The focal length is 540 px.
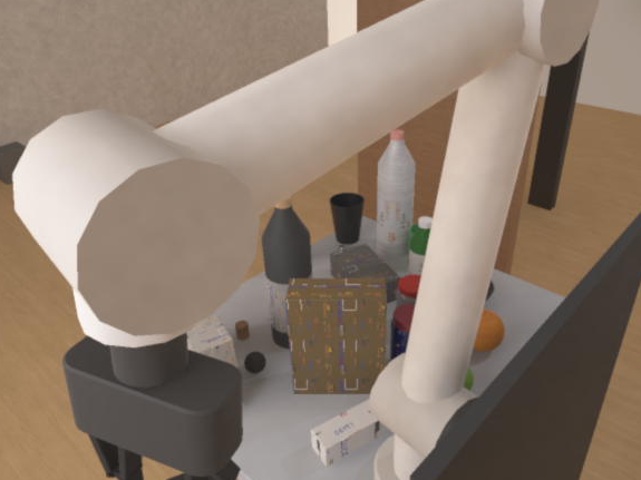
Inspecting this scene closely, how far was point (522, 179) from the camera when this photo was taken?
2.002 metres

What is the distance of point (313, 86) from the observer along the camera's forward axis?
1.192 feet

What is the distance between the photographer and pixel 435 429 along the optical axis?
65.5cm

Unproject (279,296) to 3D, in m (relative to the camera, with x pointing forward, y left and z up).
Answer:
(1.006, 0.075, -0.105)

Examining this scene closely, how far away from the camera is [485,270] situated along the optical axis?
0.603 m

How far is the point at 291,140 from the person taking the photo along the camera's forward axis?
0.350 m

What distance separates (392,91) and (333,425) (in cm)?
60.8

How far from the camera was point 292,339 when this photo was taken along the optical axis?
899mm

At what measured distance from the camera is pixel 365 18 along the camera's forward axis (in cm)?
220.2

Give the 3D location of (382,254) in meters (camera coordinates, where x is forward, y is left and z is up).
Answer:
(1.342, -0.157, -0.036)

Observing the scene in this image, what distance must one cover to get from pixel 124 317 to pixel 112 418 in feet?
0.453

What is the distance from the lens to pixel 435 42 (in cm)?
41.3

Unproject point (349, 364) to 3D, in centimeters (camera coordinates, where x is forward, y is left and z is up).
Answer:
(92.1, -5.0, -21.2)

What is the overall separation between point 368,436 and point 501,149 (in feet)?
1.726

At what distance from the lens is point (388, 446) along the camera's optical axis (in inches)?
32.25

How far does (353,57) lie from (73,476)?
1799mm
